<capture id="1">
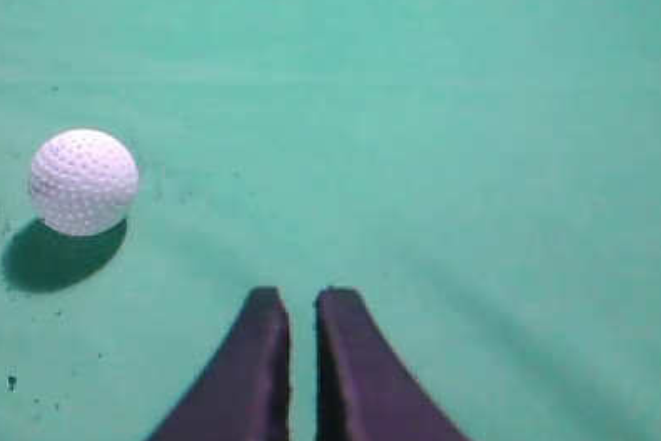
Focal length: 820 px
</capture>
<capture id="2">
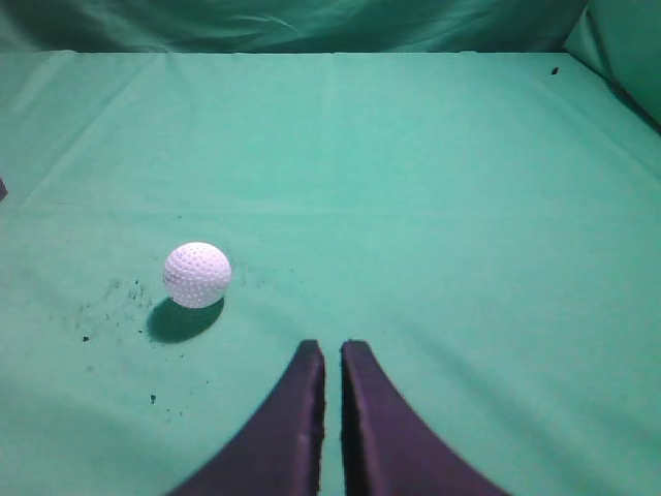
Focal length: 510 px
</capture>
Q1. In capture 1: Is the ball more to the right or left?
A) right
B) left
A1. B) left

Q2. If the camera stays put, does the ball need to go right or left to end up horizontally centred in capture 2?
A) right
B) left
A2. A) right

